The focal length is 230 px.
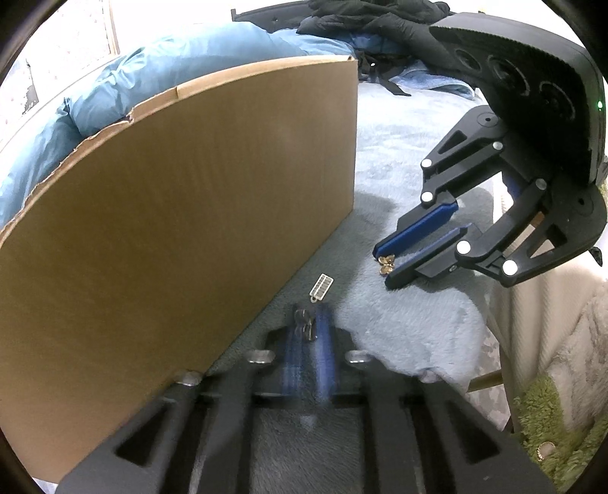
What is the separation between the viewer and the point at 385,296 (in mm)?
123

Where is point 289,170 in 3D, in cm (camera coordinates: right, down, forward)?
(-0.6, -3.5, 9.0)

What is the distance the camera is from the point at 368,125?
295 millimetres

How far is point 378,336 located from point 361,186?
132mm

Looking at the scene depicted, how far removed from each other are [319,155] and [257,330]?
9.4 cm

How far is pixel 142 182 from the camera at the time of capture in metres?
0.04

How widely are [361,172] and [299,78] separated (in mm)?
153

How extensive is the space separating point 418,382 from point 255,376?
5.3cm

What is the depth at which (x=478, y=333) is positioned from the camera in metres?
0.10

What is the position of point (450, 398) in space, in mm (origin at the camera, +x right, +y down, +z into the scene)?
(43, 42, 50)

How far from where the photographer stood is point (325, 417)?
3.39 inches

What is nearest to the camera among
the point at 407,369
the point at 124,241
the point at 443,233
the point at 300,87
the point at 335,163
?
the point at 124,241

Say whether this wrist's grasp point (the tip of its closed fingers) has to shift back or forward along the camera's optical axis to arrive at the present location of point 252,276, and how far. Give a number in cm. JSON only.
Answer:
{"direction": "back", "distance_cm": 2.8}

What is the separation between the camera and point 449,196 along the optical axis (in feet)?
0.38

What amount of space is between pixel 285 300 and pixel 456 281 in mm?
106

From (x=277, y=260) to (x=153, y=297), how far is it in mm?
63

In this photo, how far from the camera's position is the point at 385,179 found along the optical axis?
0.646ft

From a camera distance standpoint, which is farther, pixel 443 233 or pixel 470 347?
pixel 443 233

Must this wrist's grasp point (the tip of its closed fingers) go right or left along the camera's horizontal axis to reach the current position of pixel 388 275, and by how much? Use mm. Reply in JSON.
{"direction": "right", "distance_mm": 46}

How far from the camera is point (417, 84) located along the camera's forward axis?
0.51 meters

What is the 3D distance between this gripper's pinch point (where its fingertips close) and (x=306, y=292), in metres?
0.01

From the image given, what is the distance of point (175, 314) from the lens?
7.1 centimetres

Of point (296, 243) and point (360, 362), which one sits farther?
point (296, 243)

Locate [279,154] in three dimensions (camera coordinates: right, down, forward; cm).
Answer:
(-1.0, -3.7, 8.0)

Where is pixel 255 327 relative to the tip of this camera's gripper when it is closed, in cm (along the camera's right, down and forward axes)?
(-2.6, 0.3, -1.1)

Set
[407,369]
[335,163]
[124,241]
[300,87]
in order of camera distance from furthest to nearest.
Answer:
1. [335,163]
2. [407,369]
3. [300,87]
4. [124,241]

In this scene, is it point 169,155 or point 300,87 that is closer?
point 169,155
